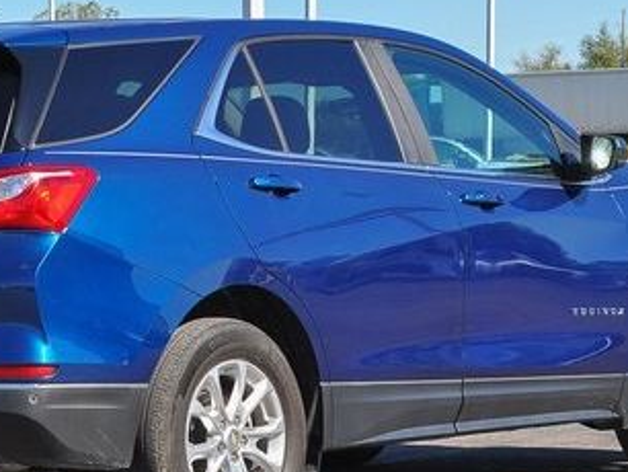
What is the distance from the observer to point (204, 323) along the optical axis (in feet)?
25.4

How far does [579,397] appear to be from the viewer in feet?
30.2

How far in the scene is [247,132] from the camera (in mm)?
8120

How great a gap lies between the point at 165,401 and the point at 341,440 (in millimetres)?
952

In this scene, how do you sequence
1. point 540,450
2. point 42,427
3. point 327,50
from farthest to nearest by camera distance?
1. point 540,450
2. point 327,50
3. point 42,427

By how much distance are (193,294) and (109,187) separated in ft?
1.49

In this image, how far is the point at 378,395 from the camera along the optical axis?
8.31m

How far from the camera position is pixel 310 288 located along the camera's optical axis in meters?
8.04

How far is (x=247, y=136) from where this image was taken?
8112mm

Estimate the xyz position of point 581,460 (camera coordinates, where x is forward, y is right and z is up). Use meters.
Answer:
(10.45, 1.15, -0.97)

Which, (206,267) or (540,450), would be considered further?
(540,450)

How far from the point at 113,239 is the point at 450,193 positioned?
1716 millimetres

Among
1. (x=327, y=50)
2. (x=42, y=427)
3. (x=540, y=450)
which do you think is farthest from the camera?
(x=540, y=450)

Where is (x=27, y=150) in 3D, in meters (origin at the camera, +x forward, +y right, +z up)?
(7.41, -0.88, 0.26)

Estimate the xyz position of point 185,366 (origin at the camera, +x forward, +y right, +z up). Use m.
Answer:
(7.57, -0.40, -0.41)

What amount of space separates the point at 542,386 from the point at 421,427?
0.68 metres

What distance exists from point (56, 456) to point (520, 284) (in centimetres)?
227

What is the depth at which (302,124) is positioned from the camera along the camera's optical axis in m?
8.37

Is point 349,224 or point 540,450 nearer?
point 349,224

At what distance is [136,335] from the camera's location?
7.45 metres

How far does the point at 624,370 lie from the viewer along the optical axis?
938 centimetres

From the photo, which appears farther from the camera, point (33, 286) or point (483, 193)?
point (483, 193)

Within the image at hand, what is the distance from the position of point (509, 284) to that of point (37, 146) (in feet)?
7.10
